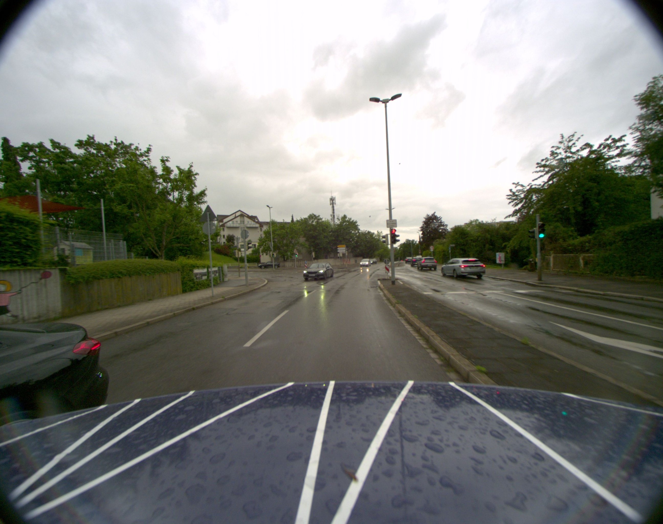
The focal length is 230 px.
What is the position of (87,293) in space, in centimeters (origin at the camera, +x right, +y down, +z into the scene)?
(-792, 93, 751)

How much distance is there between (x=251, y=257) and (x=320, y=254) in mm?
27729

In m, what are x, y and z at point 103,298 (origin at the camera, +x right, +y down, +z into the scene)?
(-7.89, 1.17, 8.00)

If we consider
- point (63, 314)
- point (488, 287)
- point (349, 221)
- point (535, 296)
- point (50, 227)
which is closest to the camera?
point (63, 314)

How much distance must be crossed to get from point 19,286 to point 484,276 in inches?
801

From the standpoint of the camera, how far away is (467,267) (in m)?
15.5

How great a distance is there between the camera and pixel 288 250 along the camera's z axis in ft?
181

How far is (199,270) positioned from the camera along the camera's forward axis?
44.5 ft

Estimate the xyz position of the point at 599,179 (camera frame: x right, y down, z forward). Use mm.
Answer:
(20607, -6542, 18010)

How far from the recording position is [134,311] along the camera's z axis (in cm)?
820

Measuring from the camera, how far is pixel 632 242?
1061cm

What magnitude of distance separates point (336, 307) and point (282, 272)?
88.6 ft

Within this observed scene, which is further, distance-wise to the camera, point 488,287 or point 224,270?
point 224,270

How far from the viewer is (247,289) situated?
13.8 m

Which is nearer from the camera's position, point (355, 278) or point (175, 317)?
point (175, 317)

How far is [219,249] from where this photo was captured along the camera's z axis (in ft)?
236

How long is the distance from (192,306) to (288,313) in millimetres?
4020

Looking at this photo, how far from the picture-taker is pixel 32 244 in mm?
7000

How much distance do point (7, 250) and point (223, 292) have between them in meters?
7.53

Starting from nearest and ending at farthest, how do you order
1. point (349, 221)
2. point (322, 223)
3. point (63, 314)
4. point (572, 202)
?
point (63, 314)
point (572, 202)
point (322, 223)
point (349, 221)

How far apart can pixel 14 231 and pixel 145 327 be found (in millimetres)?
4889

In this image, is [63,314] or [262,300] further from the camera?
[262,300]

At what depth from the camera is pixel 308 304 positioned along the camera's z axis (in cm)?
912
